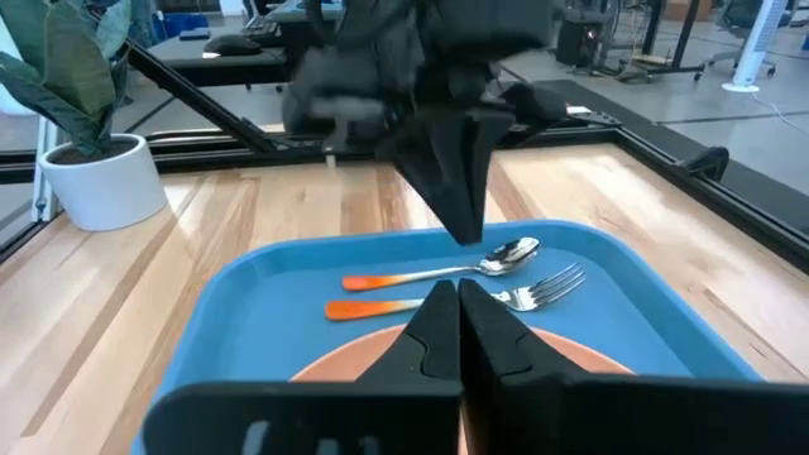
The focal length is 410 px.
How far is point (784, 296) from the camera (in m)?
0.318
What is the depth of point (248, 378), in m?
0.264
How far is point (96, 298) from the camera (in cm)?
33.1
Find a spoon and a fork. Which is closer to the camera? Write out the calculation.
Spoon: pixel (515, 253), depth ~ 35.5 cm
Fork: pixel (523, 298), depth ~ 32.0 cm
Depths: 32.0 < 35.5
Closer: fork
